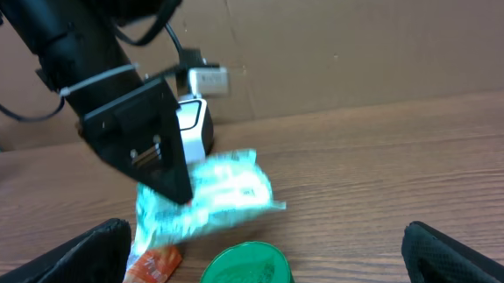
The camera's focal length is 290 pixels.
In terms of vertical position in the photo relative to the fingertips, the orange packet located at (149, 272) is further down.
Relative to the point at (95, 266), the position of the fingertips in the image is higher.
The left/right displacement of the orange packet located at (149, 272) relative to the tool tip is 120 millimetres left.
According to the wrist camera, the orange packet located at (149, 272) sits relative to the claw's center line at 177 millimetres down.
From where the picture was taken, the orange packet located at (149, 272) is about 284 millimetres away.
